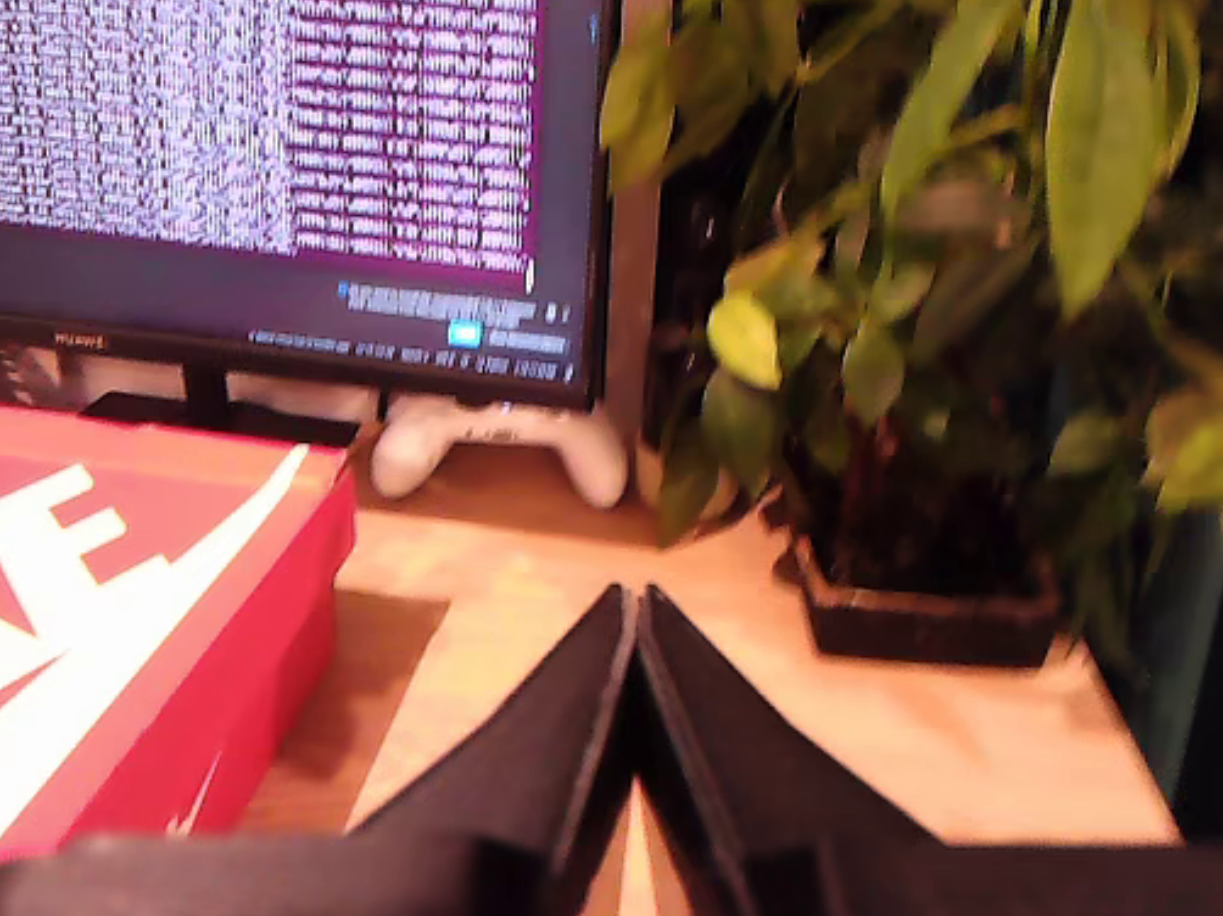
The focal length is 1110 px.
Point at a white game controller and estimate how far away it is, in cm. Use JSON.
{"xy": [588, 454], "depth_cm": 67.8}
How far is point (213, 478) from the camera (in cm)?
48.5
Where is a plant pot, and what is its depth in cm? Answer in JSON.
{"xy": [934, 610], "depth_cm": 53.7}
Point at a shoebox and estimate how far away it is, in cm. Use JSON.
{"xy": [45, 620], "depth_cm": 39.4}
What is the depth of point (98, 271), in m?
0.579
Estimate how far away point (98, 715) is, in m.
0.352
